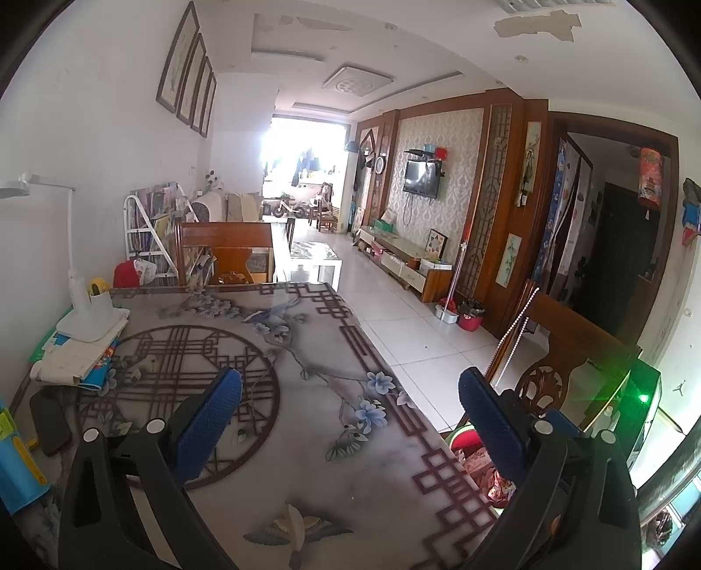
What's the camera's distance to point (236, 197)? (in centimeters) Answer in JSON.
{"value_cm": 306.1}
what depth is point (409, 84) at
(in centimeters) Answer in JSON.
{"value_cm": 248.1}
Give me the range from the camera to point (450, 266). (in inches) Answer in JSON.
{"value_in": 106.6}
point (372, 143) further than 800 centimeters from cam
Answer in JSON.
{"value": false}
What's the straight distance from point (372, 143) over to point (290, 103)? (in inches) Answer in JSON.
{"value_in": 64.5}
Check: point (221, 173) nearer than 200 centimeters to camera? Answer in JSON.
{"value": false}
